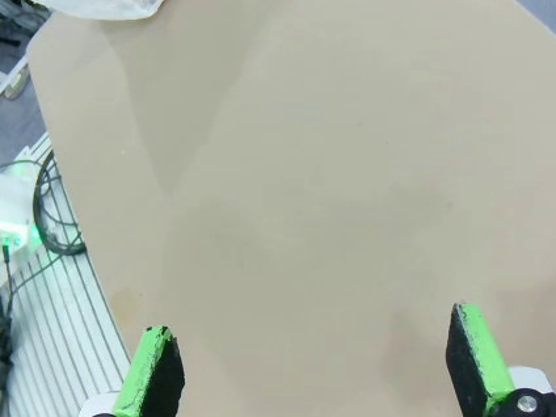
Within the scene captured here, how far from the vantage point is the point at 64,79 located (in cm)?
71.7

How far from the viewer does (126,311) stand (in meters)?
0.557

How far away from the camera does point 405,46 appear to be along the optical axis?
48.6cm

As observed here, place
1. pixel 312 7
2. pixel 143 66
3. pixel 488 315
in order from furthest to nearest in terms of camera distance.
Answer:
pixel 143 66, pixel 312 7, pixel 488 315

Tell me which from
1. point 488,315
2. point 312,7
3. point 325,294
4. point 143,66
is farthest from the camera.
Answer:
point 143,66

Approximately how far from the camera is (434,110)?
458mm

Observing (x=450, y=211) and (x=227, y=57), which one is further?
(x=227, y=57)

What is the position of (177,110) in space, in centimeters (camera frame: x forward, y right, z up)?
(59.2, -12.8, 12.5)

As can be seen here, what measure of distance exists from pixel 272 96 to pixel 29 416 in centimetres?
74.9

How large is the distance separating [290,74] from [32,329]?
681mm

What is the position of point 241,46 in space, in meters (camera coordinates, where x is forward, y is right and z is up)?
(0.575, -0.044, 0.203)

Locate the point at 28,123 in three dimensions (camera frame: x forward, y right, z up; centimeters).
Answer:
(235.7, -137.4, 47.3)

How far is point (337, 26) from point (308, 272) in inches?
11.11

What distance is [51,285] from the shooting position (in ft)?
2.663

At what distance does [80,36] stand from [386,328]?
2.182 feet

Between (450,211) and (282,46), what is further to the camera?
(282,46)

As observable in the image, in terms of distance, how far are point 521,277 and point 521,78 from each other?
0.652 ft

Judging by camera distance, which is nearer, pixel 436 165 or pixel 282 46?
pixel 436 165

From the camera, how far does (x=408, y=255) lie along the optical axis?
43.9cm

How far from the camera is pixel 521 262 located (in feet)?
1.290

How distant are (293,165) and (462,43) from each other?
22.6cm

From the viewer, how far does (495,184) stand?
0.419 m

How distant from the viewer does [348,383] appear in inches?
17.05
